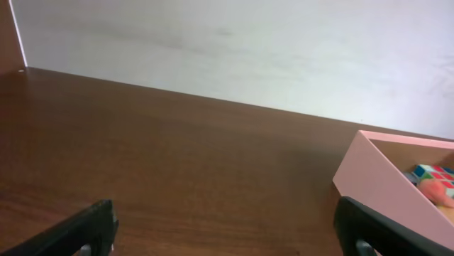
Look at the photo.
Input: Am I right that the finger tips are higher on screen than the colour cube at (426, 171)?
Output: no
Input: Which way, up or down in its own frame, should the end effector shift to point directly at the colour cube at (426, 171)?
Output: down
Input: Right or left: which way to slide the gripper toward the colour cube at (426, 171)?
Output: right
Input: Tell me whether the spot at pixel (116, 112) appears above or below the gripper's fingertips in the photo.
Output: above
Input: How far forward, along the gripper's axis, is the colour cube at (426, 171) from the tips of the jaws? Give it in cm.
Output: 22.4cm
